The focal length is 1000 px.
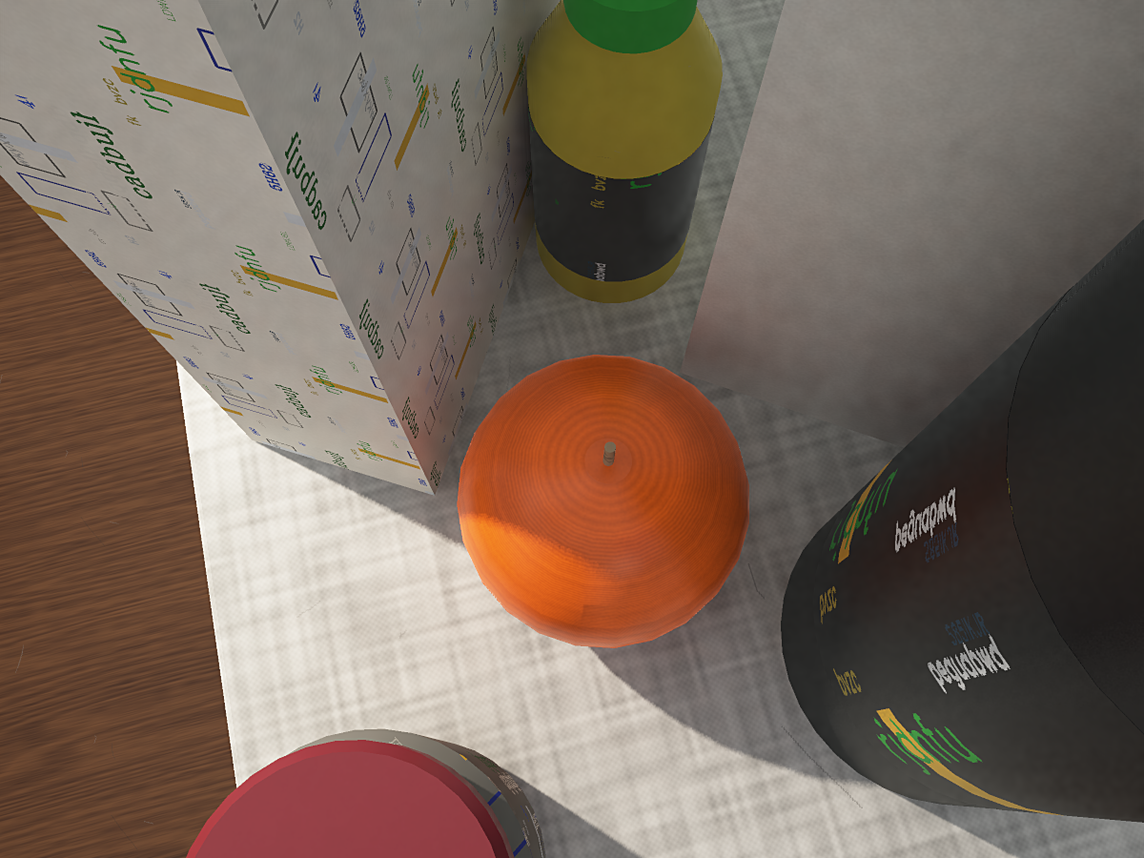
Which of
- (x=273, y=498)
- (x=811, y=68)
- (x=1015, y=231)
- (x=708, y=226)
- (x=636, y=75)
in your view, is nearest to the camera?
(x=811, y=68)

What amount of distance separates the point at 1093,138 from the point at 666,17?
9.0cm

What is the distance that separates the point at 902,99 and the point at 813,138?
0.02 metres

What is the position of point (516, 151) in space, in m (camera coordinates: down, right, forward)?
(-0.075, -0.015, 0.271)

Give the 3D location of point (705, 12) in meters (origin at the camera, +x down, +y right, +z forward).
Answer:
(-0.147, 0.047, 0.355)

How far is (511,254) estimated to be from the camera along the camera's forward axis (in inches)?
11.99

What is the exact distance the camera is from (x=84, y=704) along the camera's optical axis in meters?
1.04

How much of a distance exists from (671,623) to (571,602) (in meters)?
0.03

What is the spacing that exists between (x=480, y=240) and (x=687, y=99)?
0.06 metres

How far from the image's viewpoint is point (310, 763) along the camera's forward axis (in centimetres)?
17.3

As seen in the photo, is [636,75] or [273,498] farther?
[273,498]

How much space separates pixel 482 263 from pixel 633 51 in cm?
7.4

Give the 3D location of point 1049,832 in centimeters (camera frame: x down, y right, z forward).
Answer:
(10.8, 12.7, 26.8)

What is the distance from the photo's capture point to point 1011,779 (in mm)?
182

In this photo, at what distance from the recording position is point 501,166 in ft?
0.85

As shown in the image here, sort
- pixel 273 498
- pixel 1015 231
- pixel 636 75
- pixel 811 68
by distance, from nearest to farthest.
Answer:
pixel 811 68 → pixel 1015 231 → pixel 636 75 → pixel 273 498

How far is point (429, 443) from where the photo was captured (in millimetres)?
270

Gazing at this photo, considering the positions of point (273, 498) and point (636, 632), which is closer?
point (636, 632)

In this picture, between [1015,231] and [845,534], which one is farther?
[845,534]

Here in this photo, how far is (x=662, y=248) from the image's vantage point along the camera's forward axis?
292mm

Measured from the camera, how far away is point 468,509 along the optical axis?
24.5 centimetres

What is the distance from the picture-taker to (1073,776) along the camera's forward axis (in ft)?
0.52

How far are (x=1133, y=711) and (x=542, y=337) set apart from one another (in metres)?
0.21
